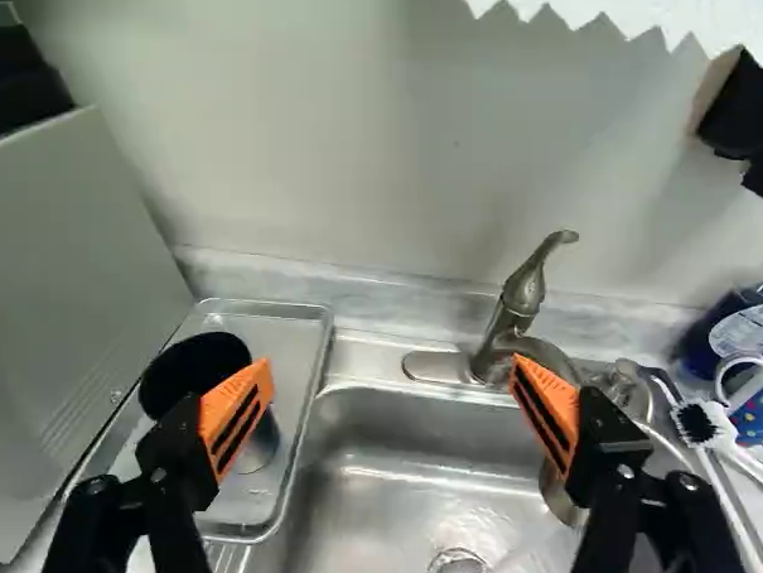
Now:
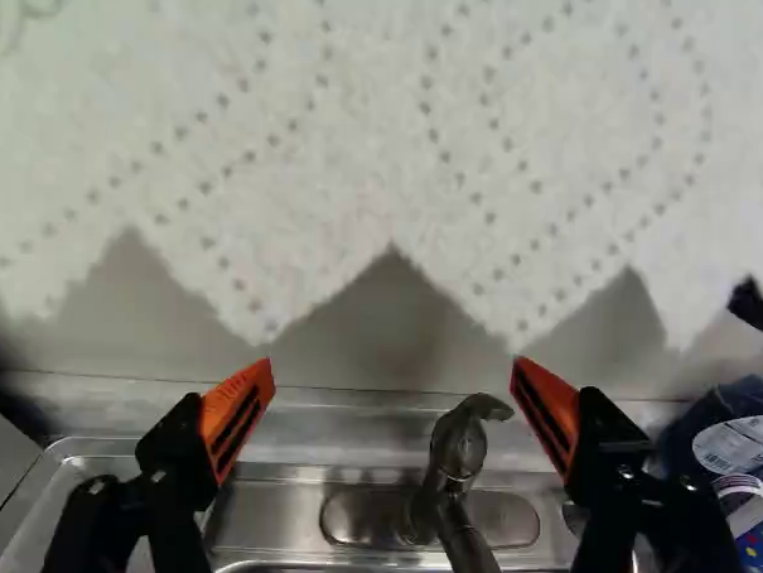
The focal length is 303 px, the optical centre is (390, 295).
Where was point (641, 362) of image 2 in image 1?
[673, 264]
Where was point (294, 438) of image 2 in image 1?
[378, 312]
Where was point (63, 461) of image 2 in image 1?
[206, 317]
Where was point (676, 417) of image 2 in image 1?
[697, 318]
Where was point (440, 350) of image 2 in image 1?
[507, 240]
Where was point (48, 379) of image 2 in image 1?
[205, 252]
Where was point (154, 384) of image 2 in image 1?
[279, 259]
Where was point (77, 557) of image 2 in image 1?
on the gripper
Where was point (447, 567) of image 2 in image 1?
[496, 403]
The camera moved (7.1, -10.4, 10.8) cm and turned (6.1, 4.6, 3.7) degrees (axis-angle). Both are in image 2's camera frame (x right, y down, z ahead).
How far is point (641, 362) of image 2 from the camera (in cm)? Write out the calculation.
Same point in image 1: (673, 264)
Lens distortion: small
With the camera's turn undone = (673, 264) rotated by (-6.1, -4.6, -3.7) degrees = (627, 281)
Parallax in y = 281 − 362 = -81 px
Pixels from centre = 281 − 295 = -14 px
Depth = (focal length × move down − pixels from centre × move ahead) / parallax = (303 × (-10.4) − (-14) × 10.8) / (-81) = (-3151.2 − (-151.2)) / (-81) = -3000 / (-81) = 37.0 cm
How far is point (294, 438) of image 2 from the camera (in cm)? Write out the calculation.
Same point in image 1: (378, 312)
Lens distortion: small
With the camera's turn undone = (378, 312) rotated by (-6.1, -4.6, -3.7) degrees = (355, 346)
Parallax in y = 346 − 438 = -92 px
Pixels from centre = 346 − 295 = 51 px
Depth = (focal length × move down − pixels from centre × move ahead) / parallax = (303 × (-10.4) − 51 × 10.8) / (-92) = (-3151.2 − 550.8) / (-92) = -3702 / (-92) = 40.2 cm
